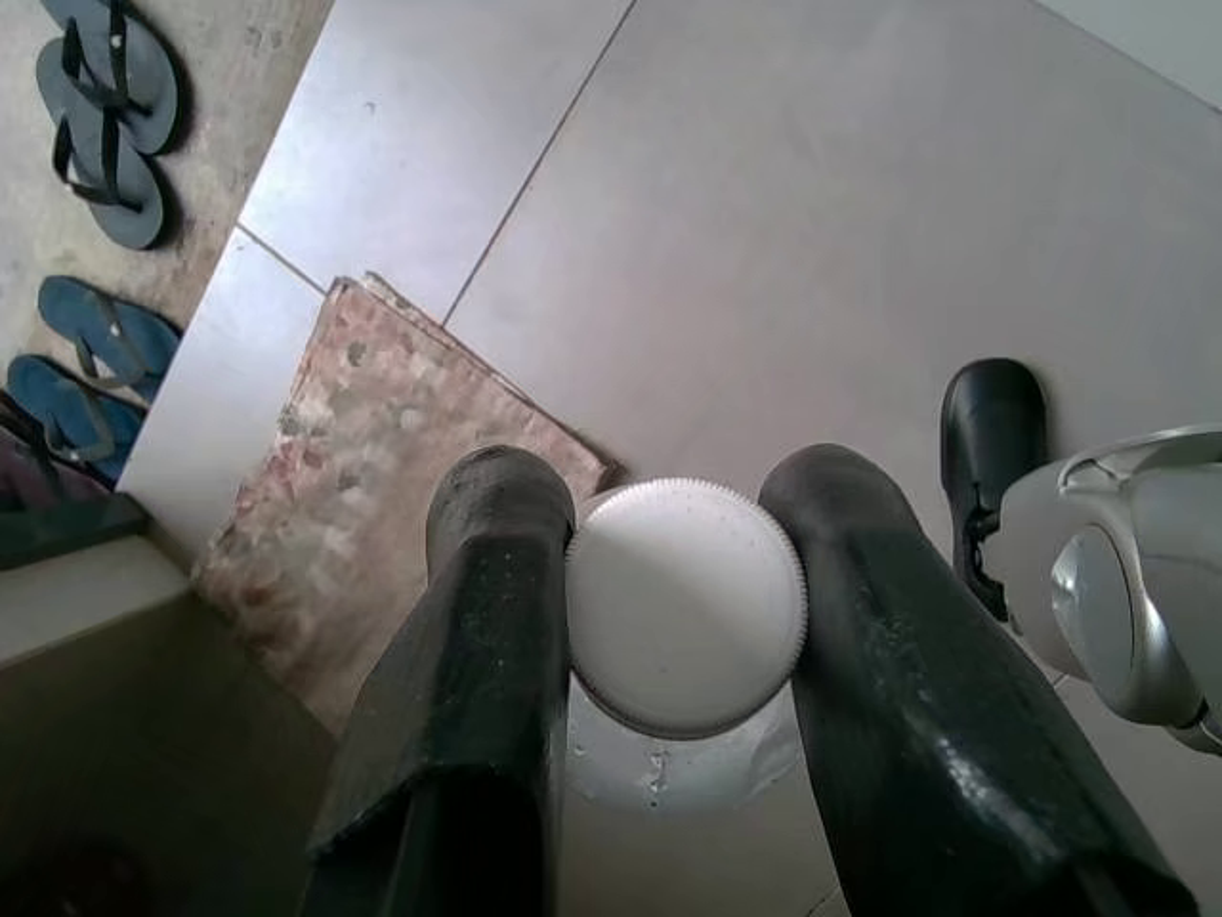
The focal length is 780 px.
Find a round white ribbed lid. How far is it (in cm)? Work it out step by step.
Position in the image: (684, 587)
Endpoints: (686, 480), (686, 736)
Size in the image = 736 − 480 = 256 px
Physical size ≈ 2.6 cm
Depth = focal length × physical size / size in the image = 780 × 2.6 / 256 = 7.9 cm
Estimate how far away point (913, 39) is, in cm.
55.6
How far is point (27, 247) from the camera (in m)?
0.895
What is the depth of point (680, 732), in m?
0.077
